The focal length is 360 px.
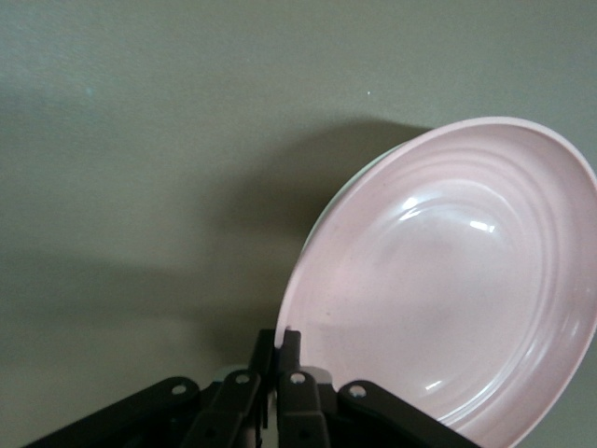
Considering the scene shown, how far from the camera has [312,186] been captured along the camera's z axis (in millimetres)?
203

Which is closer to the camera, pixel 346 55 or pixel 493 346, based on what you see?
pixel 346 55

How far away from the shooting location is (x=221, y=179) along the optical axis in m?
0.192

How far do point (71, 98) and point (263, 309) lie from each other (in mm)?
146

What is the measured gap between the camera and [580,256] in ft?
0.668

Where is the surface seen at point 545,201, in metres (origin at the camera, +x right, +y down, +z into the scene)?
(0.128, -0.014, 0.188)

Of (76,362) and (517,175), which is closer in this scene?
(517,175)

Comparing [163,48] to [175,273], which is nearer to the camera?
[163,48]

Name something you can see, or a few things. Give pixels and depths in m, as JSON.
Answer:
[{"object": "pink plate", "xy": [456, 281], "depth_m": 0.204}]

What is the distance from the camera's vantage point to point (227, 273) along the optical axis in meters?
0.204

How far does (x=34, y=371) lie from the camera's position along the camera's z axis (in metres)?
0.195

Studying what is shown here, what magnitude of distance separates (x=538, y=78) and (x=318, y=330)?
19.9 centimetres

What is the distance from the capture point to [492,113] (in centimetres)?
21.5

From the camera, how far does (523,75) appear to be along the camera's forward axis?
8.41 inches

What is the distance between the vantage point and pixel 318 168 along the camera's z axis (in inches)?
7.91

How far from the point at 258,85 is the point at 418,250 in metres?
0.120

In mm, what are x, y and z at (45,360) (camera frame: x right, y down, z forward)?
(-139, 72, 194)

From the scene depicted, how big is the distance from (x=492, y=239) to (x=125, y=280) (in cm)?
20.1
